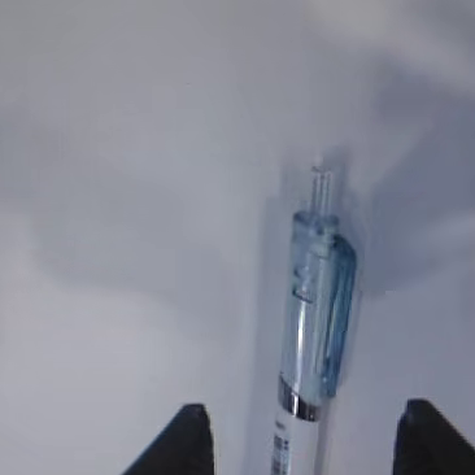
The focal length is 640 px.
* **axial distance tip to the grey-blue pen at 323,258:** 38 mm
